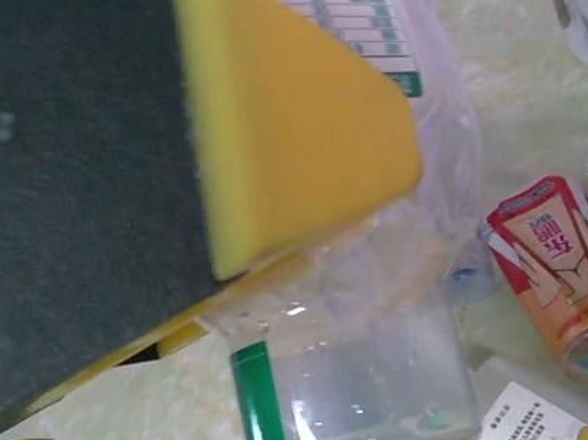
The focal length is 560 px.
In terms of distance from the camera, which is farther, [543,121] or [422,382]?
[543,121]

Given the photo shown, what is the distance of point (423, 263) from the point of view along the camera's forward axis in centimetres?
8.7

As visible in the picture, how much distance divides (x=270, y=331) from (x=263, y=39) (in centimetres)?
4.5

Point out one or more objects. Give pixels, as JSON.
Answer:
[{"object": "clear bottle", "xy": [360, 385]}]

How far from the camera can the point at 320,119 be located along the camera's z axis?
6.8 cm

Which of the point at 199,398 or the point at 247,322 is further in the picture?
the point at 199,398

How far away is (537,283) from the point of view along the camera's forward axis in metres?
0.26

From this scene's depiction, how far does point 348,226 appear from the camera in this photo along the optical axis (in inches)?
2.75

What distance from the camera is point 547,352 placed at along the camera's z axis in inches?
11.47

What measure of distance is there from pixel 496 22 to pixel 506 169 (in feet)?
0.59

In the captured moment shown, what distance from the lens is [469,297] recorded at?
33.0 cm

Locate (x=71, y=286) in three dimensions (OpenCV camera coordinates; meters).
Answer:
(-0.021, 0.006, 0.053)

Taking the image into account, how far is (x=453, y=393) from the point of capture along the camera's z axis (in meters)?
0.08

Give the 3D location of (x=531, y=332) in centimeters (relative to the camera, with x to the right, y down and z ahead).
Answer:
(13.3, 6.3, 30.3)

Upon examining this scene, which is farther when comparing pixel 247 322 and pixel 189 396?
pixel 189 396

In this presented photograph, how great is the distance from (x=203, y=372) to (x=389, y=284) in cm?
38.3

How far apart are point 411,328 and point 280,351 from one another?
2.1 centimetres

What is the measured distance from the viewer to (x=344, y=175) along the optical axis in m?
0.07
